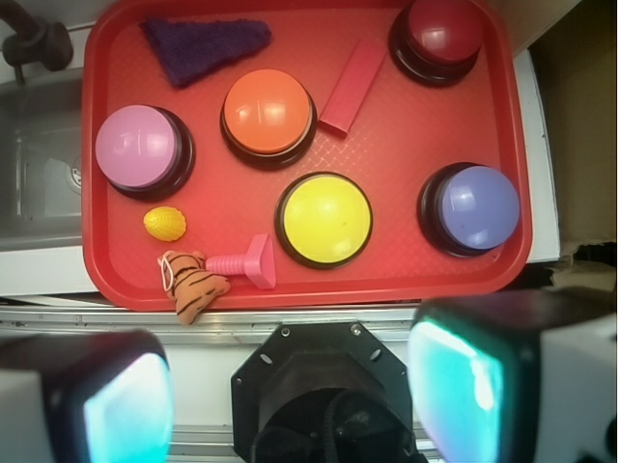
**Between the red plastic tray at (97, 174) and the orange dome button at (267, 113), what's the distance? No need to be exact.**
17 cm.

**How wide does the small solid red rectangular block measure? No need to be exact.**
3 cm.

